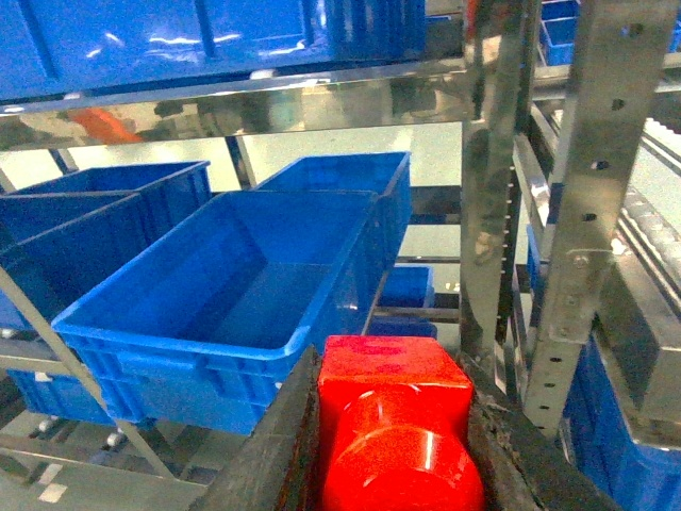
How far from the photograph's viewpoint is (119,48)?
42.9 cm

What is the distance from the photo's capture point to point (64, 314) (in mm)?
533

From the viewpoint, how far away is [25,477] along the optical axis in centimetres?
131.4

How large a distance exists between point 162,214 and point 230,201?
1.255ft

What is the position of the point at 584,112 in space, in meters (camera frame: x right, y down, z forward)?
(0.189, -0.123, 0.337)

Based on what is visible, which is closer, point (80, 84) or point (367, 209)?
point (80, 84)

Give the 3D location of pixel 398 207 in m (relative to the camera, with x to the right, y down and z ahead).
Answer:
(0.115, -0.131, 0.951)

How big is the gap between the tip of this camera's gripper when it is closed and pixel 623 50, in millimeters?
331

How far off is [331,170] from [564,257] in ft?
2.860

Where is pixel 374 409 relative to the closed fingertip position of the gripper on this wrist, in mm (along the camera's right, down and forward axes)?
(-4, 3, -23)

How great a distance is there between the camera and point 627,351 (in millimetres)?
457

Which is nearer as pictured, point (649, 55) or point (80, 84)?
point (649, 55)

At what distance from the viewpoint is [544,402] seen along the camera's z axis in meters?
0.564

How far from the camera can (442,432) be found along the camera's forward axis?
72 millimetres

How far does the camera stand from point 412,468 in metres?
0.065

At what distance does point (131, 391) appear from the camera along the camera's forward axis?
1.801 feet

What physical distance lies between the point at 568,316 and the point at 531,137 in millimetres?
602

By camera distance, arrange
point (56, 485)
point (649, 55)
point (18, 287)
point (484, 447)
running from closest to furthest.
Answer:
1. point (484, 447)
2. point (649, 55)
3. point (18, 287)
4. point (56, 485)

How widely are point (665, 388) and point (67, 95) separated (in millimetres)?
693

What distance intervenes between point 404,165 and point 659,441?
29.56 inches

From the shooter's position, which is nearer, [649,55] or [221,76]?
[649,55]

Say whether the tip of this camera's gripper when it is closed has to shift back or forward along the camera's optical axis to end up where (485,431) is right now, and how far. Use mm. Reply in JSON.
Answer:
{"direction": "back", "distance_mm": 29}

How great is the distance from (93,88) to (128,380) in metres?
0.346

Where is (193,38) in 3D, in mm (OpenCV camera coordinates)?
(-146, -216, 402)

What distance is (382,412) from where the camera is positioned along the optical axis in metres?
0.076

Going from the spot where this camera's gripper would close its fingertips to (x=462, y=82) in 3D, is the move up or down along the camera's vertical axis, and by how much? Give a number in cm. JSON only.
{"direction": "up", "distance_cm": 16.2}

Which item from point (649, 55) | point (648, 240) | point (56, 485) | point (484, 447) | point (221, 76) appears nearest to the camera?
point (484, 447)
